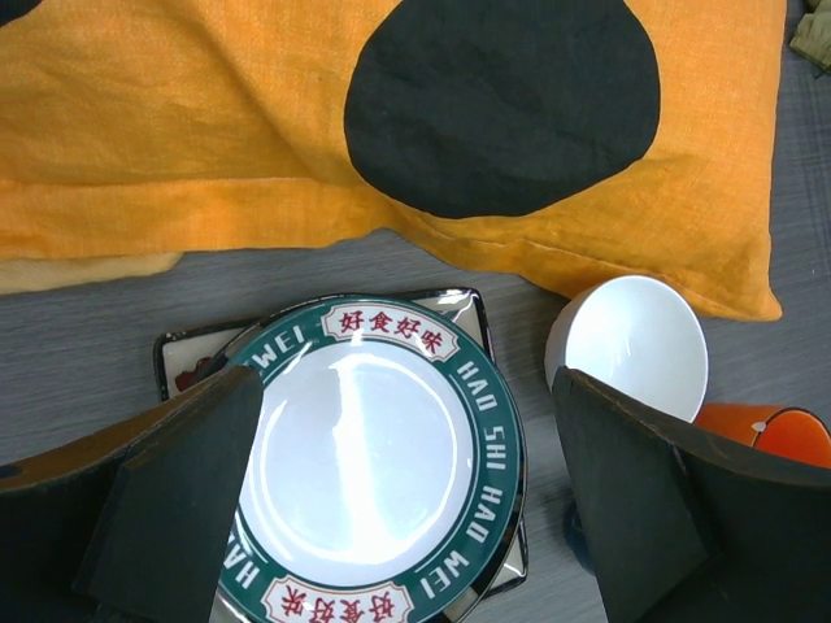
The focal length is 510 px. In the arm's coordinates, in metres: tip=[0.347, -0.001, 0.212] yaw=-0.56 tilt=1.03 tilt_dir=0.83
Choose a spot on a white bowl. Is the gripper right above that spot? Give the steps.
White bowl: pixel (630, 344)
Where the gripper would land: (325, 376)
Error right in the image: about 0.230 m
Error up in the image: about 0.024 m
Image right, in the arm's axes = (cos(yaw), sin(yaw)) = (cos(-0.56), sin(-0.56)) = (0.847, -0.531)
Image up, in the arm's axes = (-sin(yaw), cos(yaw)) = (0.531, 0.847)
Move = error right * image right + error up * image up = 0.230 * (0.847, -0.531) + 0.024 * (0.531, 0.847) = (0.208, -0.102) m
Goal = tip + move = (0.347, -0.001) + (0.208, -0.102) = (0.555, -0.103) m
Distance to move = sqrt(0.208^2 + (-0.102)^2) = 0.232 m
Lined up (within 0.02 m)? 0.232 >= 0.02, so no
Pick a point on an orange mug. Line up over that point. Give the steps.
Orange mug: pixel (779, 428)
Where the gripper would land: (325, 376)
Error right in the image: about 0.306 m
Error up in the image: about -0.036 m
Image right, in the arm's axes = (cos(yaw), sin(yaw)) = (cos(-0.56), sin(-0.56)) = (0.847, -0.531)
Image up, in the arm's axes = (-sin(yaw), cos(yaw)) = (0.531, 0.847)
Move = error right * image right + error up * image up = 0.306 * (0.847, -0.531) + (-0.036) * (0.531, 0.847) = (0.240, -0.193) m
Goal = tip + move = (0.347, -0.001) + (0.240, -0.193) = (0.587, -0.194) m
Distance to move = sqrt(0.240^2 + (-0.193)^2) = 0.308 m
Lined up already (within 0.02 m)? 0.308 >= 0.02, so no
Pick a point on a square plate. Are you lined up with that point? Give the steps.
Square plate: pixel (182, 357)
Where the gripper would land: (325, 376)
Error right in the image: about -0.082 m
Error up in the image: about 0.010 m
Image right, in the arm's axes = (cos(yaw), sin(yaw)) = (cos(-0.56), sin(-0.56)) = (0.847, -0.531)
Image up, in the arm's axes = (-sin(yaw), cos(yaw)) = (0.531, 0.847)
Move = error right * image right + error up * image up = -0.082 * (0.847, -0.531) + 0.010 * (0.531, 0.847) = (-0.064, 0.052) m
Goal = tip + move = (0.347, -0.001) + (-0.064, 0.052) = (0.283, 0.051) m
Distance to move = sqrt((-0.064)^2 + 0.052^2) = 0.082 m
Lined up (within 0.02 m)? 0.082 >= 0.02, so no
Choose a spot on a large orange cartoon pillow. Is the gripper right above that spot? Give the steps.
Large orange cartoon pillow: pixel (260, 156)
Where the gripper would land: (325, 376)
Error right in the image: about -0.044 m
Error up in the image: about 0.111 m
Image right, in the arm's axes = (cos(yaw), sin(yaw)) = (cos(-0.56), sin(-0.56)) = (0.847, -0.531)
Image up, in the arm's axes = (-sin(yaw), cos(yaw)) = (0.531, 0.847)
Move = error right * image right + error up * image up = -0.044 * (0.847, -0.531) + 0.111 * (0.531, 0.847) = (0.022, 0.117) m
Goal = tip + move = (0.347, -0.001) + (0.022, 0.117) = (0.369, 0.116) m
Distance to move = sqrt(0.022^2 + 0.117^2) = 0.119 m
Lined up (within 0.02 m)? 0.119 >= 0.02, so no
